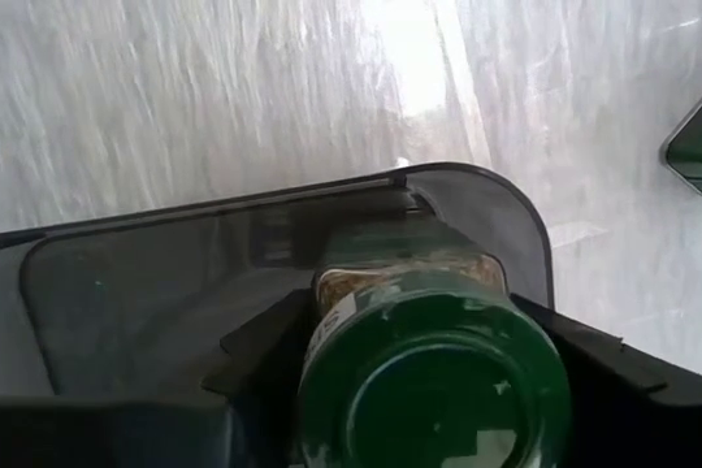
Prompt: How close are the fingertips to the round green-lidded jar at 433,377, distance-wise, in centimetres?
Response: About 5 centimetres

